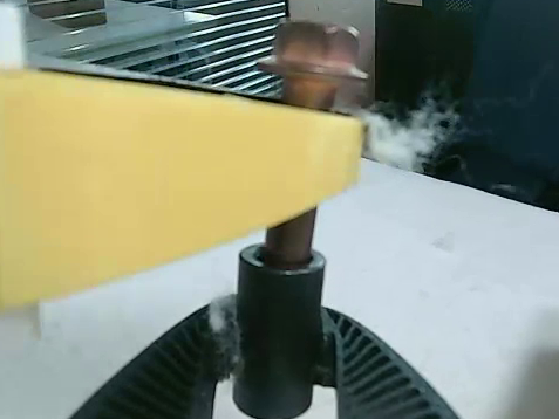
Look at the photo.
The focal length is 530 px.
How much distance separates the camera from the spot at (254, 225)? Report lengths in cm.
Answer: 8.0cm or so.
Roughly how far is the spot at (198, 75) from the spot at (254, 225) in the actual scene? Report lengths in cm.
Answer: About 94.8cm.
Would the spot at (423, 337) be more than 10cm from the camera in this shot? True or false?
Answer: true
